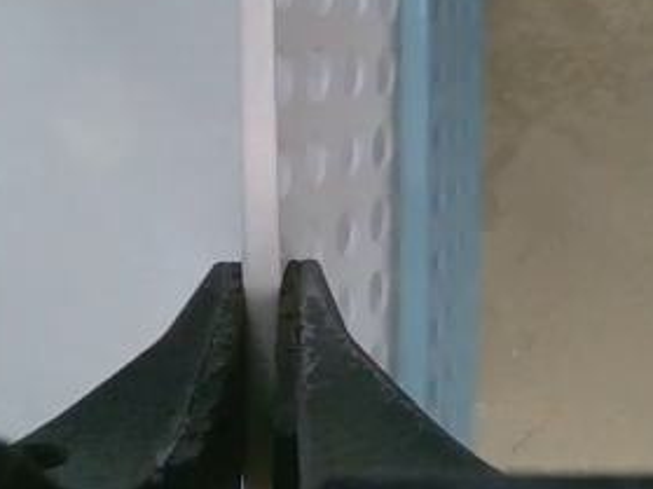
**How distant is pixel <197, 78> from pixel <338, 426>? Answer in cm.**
Close to 15.6 cm.

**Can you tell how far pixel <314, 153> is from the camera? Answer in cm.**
15.9 cm.

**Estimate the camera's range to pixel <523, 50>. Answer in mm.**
Close to 333 mm.

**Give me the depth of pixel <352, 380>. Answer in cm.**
Estimated at 9.6 cm.

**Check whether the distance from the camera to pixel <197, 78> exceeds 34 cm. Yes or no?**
No.

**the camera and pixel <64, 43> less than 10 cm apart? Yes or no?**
No.

